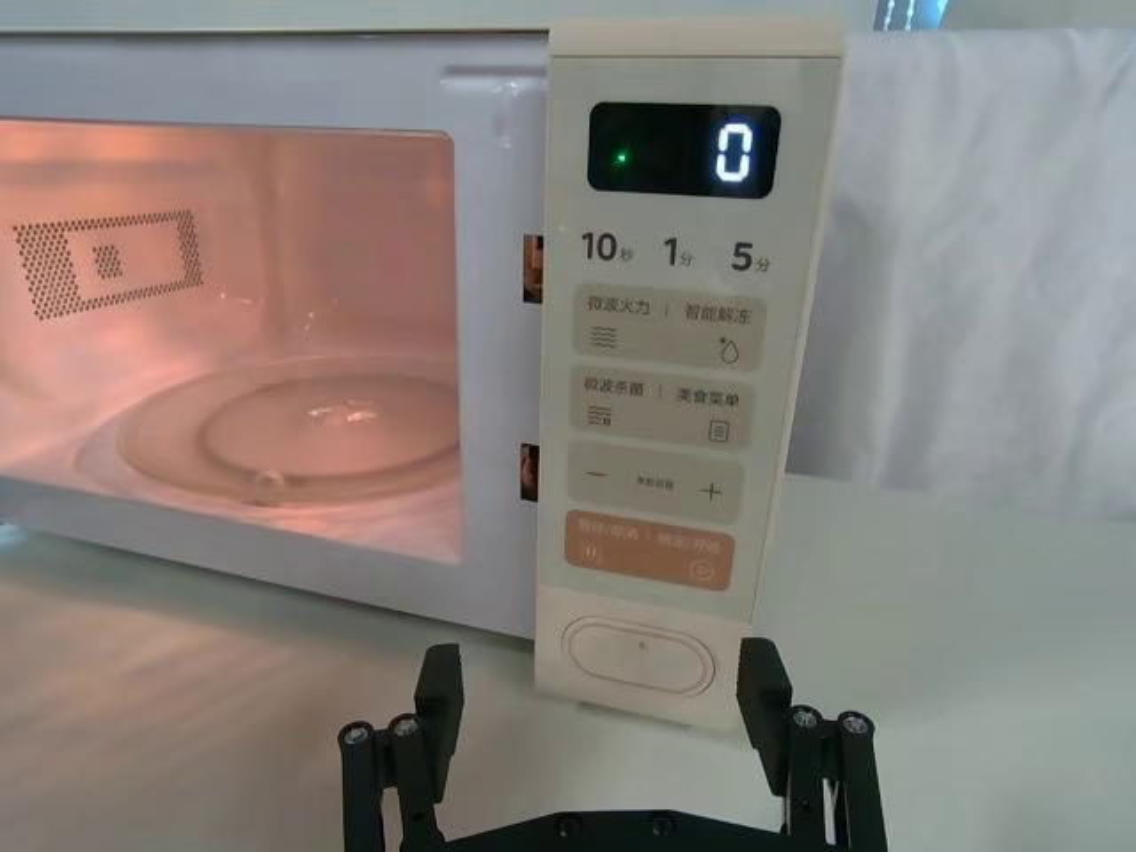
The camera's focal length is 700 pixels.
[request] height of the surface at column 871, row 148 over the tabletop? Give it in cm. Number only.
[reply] 22.5
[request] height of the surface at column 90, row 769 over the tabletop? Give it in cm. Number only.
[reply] 0.0
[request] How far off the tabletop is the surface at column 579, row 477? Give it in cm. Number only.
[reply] 11.4
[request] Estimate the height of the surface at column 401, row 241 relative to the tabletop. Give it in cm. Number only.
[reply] 14.0
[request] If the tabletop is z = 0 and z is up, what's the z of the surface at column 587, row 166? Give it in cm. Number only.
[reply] 21.5
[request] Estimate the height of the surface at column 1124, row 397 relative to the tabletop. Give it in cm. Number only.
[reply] 6.5
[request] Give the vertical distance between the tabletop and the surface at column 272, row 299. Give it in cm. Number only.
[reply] 8.9
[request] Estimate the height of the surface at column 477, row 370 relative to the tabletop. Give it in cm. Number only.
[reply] 14.7
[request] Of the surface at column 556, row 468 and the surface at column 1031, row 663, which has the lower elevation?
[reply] surface at column 1031, row 663
